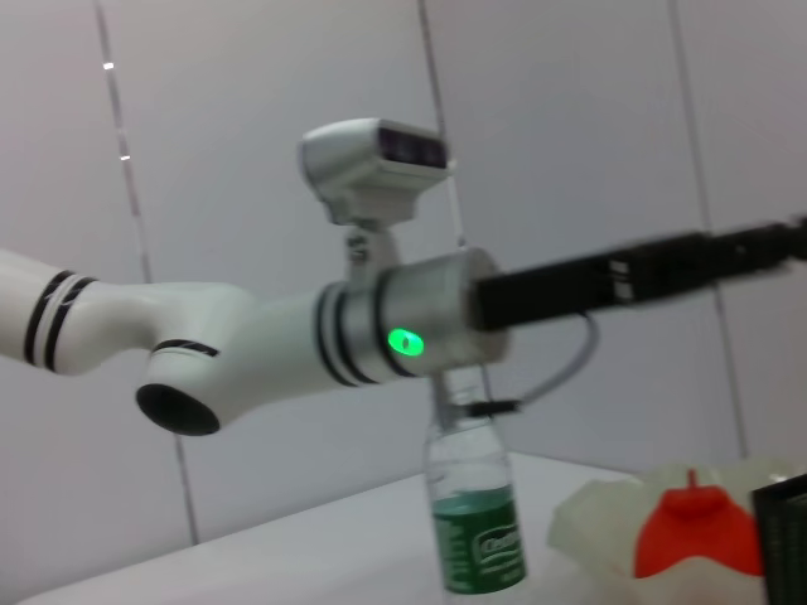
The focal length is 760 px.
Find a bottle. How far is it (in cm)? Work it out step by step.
Location: (469, 478)
Edges: (431, 511), (513, 498)
Size in the image = sqrt((513 - 431)^2 + (511 - 498)^2) = 83 px
True size: about 5.7 cm
Distance = focal length * true size / size in the image = 760 * 5.7 / 83 = 52.2 cm
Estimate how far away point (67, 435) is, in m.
0.813
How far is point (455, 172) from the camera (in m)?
1.017
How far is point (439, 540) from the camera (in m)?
0.521
